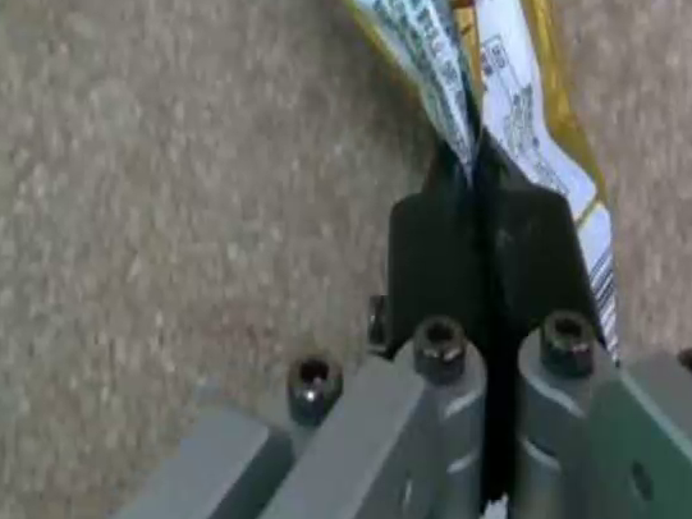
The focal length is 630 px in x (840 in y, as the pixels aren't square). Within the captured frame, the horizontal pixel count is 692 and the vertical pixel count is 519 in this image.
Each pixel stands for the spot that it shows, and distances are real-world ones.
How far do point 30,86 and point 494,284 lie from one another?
9.8 centimetres

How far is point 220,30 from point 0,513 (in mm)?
83

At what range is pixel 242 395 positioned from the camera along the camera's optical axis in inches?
5.22

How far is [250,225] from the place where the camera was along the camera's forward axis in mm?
136

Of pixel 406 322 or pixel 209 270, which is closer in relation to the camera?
pixel 406 322

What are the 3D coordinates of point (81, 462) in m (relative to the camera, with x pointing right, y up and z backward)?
(-0.050, -0.029, -0.127)

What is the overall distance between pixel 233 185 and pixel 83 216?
0.030 meters

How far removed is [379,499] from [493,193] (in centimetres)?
6.1

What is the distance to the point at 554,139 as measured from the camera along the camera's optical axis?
0.431 ft

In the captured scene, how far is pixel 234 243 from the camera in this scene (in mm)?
135

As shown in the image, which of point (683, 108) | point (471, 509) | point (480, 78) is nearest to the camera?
point (471, 509)

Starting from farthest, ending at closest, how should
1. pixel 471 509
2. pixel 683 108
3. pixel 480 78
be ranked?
pixel 683 108
pixel 480 78
pixel 471 509

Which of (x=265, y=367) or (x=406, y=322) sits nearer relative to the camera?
(x=406, y=322)

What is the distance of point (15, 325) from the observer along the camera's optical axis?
0.126m

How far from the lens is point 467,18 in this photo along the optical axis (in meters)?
0.118

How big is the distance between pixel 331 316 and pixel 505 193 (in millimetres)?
43

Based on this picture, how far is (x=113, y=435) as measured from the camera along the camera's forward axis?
0.128 meters

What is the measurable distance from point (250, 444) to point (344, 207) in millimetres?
68

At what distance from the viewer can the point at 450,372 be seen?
9.3 centimetres

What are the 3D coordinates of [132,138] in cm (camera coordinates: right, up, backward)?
(-4.4, 1.9, -13.3)

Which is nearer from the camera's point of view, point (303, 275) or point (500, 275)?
point (500, 275)

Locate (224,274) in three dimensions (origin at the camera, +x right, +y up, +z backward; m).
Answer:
(-0.025, -0.002, -0.134)

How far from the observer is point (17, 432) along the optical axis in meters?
0.125
